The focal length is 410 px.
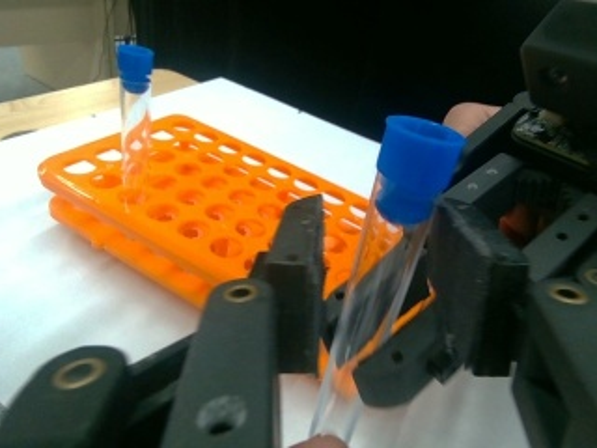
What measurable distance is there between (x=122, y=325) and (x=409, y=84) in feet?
3.090

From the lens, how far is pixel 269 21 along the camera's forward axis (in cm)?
116.1

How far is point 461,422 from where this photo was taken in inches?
8.54

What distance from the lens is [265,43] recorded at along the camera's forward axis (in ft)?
3.934

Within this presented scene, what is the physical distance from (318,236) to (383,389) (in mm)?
46

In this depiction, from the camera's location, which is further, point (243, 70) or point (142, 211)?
point (243, 70)

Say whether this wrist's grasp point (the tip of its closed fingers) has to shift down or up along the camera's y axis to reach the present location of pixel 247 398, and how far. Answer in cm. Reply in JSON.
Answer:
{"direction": "down", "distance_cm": 1.9}

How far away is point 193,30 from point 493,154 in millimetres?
1351

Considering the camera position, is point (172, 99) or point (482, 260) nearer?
point (482, 260)

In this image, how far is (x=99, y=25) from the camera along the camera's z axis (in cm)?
155.9

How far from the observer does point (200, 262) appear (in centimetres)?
21.6

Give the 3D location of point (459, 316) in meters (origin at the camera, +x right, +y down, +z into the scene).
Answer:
(0.032, 0.018, 0.078)

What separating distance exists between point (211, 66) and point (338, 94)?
1.555 feet

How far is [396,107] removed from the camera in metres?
1.039

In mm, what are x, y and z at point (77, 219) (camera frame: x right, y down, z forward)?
(-135, -3, 261)

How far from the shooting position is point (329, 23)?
1.060 metres

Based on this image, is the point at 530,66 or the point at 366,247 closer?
the point at 366,247

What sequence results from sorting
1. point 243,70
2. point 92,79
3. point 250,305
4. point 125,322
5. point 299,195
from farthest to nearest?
point 92,79, point 243,70, point 299,195, point 125,322, point 250,305

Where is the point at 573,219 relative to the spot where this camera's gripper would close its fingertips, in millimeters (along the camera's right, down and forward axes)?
(60, -3, 1)

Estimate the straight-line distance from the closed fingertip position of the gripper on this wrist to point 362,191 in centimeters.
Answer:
28.1

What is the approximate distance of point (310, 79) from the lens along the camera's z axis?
115.8cm

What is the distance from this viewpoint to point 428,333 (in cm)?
10.1

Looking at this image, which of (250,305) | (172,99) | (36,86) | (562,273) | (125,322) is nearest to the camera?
(250,305)

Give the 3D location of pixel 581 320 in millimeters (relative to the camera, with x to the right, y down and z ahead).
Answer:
(43, 15, 57)

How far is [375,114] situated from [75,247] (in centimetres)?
93.6

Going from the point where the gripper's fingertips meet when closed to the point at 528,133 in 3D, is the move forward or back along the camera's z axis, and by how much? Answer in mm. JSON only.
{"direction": "forward", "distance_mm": 21}

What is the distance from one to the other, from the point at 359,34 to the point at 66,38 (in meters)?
1.098
